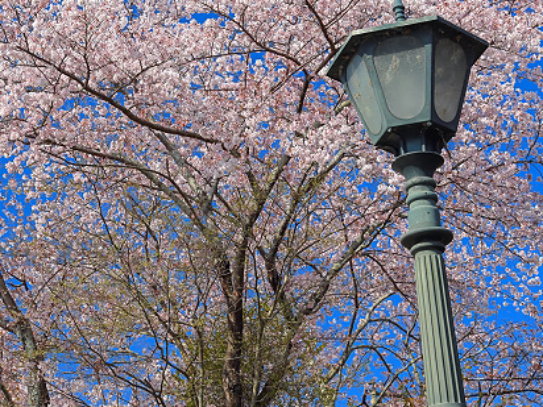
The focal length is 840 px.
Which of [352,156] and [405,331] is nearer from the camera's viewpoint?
[352,156]

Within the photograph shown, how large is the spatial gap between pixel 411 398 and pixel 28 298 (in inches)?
175

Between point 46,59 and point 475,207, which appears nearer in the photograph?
point 46,59

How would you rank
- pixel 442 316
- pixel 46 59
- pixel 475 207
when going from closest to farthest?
pixel 442 316
pixel 46 59
pixel 475 207

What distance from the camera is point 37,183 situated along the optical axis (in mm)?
9303

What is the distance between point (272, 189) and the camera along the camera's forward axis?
8.69 meters

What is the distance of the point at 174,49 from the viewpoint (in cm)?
960

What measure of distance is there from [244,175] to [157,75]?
1548 millimetres

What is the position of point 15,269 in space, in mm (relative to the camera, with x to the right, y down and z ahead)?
(-3053, 790, 9750)

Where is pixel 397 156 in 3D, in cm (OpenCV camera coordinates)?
(61, -23, 422)

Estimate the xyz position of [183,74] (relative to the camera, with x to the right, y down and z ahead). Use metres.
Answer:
(-1.03, -1.52, 9.78)

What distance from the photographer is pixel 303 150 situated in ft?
28.0

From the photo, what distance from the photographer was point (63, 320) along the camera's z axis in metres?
7.92

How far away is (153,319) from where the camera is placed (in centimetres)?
744

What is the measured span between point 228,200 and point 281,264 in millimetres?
1486

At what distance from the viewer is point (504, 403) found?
1156 centimetres

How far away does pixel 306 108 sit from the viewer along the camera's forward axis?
34.4 feet

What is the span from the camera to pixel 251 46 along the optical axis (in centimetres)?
993

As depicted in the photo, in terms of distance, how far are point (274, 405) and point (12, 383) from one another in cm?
357

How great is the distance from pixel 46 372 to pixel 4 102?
2.89m

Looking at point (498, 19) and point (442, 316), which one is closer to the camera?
point (442, 316)

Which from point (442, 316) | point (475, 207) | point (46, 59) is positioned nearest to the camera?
point (442, 316)

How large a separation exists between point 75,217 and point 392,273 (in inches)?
182
